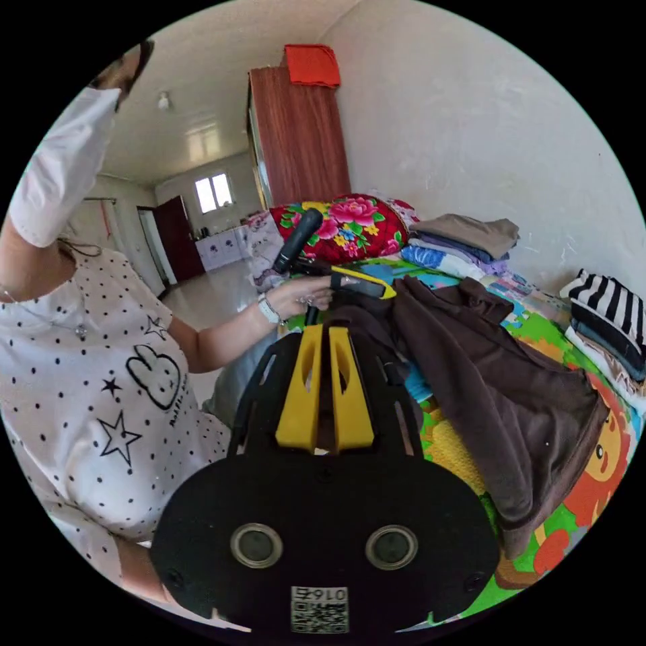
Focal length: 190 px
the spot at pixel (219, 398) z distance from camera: 19.0 in
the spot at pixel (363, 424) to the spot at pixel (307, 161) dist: 72.6 in
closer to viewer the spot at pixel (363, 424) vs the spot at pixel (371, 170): the spot at pixel (363, 424)
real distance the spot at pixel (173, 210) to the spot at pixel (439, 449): 220.7 in
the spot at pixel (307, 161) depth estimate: 47.8 in
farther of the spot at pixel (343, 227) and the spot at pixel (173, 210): the spot at pixel (173, 210)
